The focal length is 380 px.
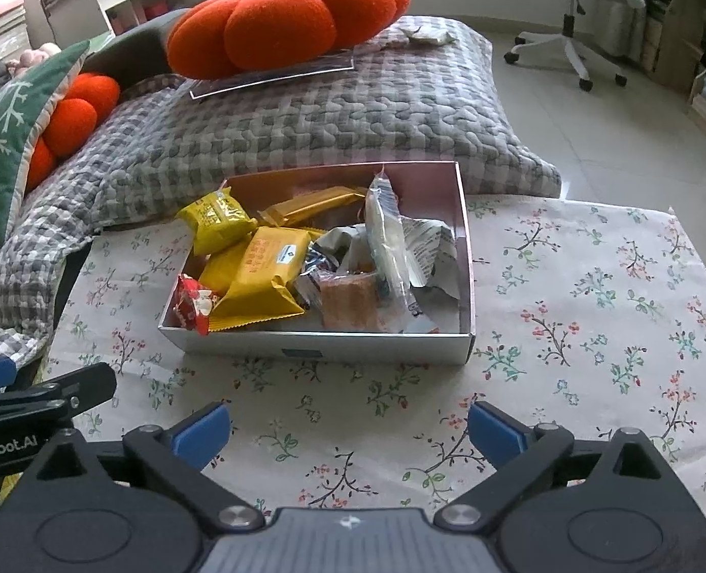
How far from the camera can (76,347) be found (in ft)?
1.13

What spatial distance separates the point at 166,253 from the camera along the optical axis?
1.331ft

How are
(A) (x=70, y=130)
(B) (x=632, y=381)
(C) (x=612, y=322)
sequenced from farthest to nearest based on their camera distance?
(A) (x=70, y=130) → (C) (x=612, y=322) → (B) (x=632, y=381)

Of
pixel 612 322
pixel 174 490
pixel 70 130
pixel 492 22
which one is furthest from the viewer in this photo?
pixel 492 22

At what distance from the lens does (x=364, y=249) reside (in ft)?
0.98

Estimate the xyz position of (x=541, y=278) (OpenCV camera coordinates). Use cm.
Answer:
(17.2, -1.0, 31.6)

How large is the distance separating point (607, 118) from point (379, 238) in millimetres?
1389

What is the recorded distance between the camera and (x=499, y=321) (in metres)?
0.30

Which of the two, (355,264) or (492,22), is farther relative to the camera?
(492,22)

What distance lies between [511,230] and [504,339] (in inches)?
4.88

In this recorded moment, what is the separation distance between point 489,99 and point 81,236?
0.59 meters

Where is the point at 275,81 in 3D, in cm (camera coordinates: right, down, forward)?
(-10.7, -29.1, 47.1)

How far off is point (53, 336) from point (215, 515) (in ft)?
1.52

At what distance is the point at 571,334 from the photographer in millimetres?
280

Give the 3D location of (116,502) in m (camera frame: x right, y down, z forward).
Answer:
(-0.042, 0.037, 0.049)

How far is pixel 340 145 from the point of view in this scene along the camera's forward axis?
0.39 metres

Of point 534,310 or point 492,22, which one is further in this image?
point 492,22

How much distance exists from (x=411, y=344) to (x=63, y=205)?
0.52 meters

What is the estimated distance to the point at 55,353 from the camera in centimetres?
34.2

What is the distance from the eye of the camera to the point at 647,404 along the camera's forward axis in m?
0.23

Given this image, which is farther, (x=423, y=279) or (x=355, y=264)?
(x=355, y=264)

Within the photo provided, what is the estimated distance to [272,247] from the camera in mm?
303

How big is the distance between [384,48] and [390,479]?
589 millimetres
